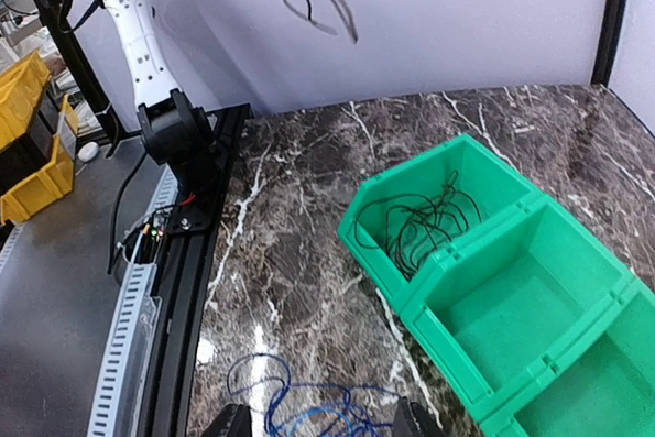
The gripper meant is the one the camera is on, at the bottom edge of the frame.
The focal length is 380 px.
Right now, the three-compartment green bin at 557,349 is twenty-two centimetres from the gripper tips.
